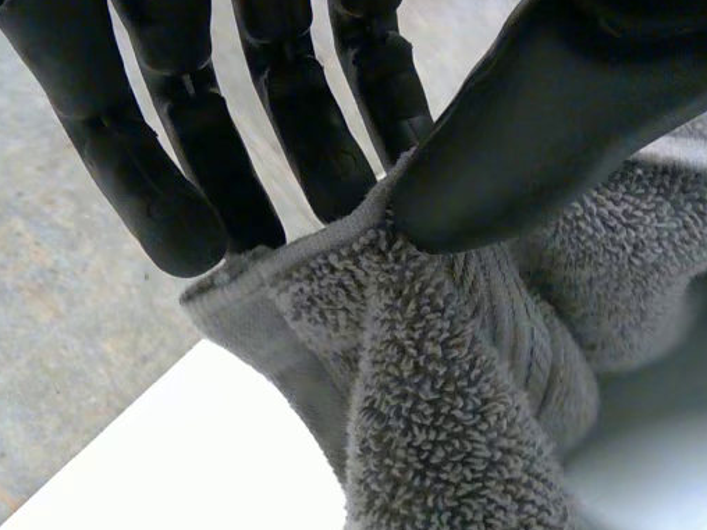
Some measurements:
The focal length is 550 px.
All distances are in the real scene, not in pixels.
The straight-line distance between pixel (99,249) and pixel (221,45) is 282 mm.
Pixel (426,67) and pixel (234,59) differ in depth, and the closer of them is pixel (234,59).
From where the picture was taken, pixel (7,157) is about 564 mm away.
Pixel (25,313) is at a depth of 579 mm.
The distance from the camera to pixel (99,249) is 608 mm.
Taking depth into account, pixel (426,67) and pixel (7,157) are 539 mm apart.
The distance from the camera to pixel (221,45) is 654 mm.
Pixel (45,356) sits 590 mm from the camera.
